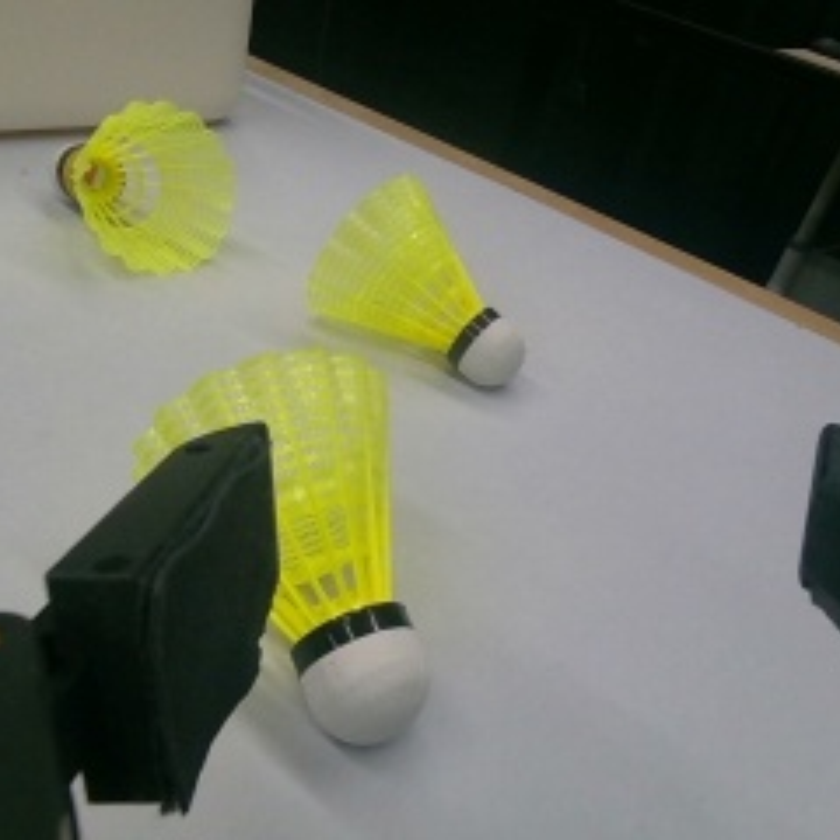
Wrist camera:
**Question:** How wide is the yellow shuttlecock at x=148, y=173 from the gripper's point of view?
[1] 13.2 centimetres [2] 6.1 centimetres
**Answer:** 2

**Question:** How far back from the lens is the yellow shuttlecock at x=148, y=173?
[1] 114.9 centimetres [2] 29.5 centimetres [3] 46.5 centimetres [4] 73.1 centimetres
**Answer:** 2

